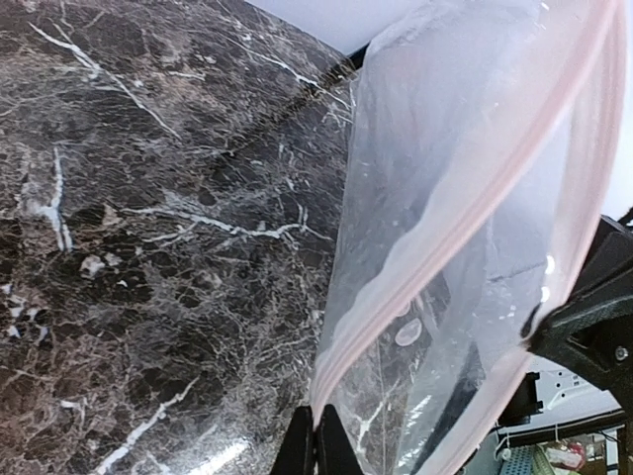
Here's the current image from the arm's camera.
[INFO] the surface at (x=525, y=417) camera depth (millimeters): 397
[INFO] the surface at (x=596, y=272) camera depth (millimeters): 103
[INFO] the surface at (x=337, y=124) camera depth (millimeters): 501
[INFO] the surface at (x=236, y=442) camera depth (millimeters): 203
